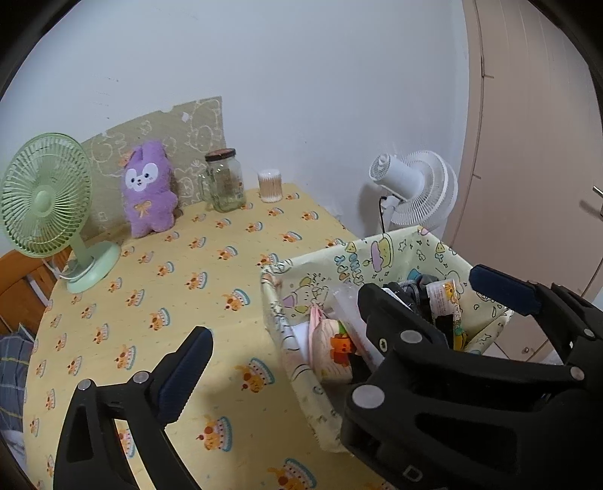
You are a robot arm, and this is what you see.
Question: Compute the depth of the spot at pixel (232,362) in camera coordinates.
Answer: It's about 23.0 centimetres away.

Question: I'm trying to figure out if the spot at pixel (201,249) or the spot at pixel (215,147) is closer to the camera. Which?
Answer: The spot at pixel (201,249) is closer.

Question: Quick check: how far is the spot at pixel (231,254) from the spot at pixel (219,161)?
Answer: Somewhere around 22.3 centimetres.

